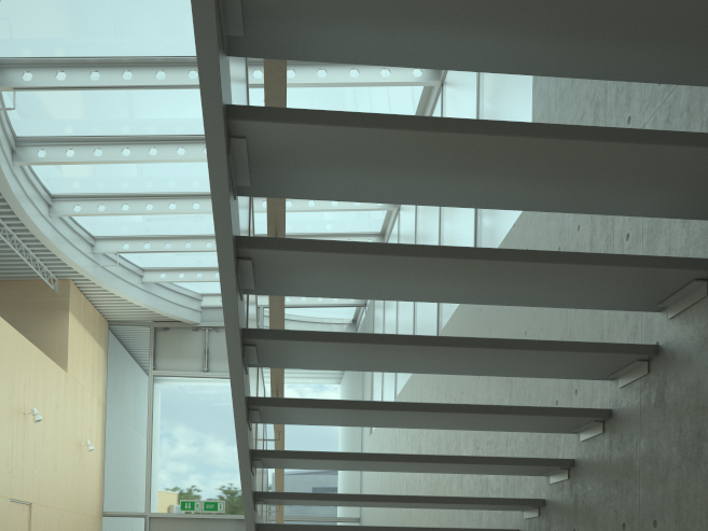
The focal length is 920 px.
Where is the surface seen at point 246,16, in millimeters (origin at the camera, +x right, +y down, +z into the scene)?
(-247, -543, 2358)

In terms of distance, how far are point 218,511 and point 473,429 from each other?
12987mm

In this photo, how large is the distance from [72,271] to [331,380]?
5249 millimetres

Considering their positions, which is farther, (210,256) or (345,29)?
(210,256)

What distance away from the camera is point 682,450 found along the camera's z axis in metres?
3.07

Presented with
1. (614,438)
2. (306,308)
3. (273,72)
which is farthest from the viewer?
(306,308)

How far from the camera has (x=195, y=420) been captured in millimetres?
16820

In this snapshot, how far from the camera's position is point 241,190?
9.47 feet

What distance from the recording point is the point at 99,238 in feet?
46.4

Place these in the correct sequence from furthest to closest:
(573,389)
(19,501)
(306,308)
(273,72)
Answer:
(306,308)
(19,501)
(573,389)
(273,72)

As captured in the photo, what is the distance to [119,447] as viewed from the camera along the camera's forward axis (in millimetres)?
16569

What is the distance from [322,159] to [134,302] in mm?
13431

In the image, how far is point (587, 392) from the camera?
4.14m

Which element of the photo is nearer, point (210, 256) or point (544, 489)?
point (544, 489)

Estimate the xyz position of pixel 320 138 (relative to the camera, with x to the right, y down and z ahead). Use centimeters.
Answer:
(-9, -31, 256)

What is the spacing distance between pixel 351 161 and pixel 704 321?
129 centimetres

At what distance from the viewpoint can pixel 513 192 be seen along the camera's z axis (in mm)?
2851

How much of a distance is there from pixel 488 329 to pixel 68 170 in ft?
23.0

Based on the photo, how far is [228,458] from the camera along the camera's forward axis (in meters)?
16.6

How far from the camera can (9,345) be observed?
36.6ft

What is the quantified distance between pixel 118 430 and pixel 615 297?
14.7 m

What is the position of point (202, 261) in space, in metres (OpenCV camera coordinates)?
(-2.46, -0.03, 15.50)

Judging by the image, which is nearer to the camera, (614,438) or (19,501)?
(614,438)
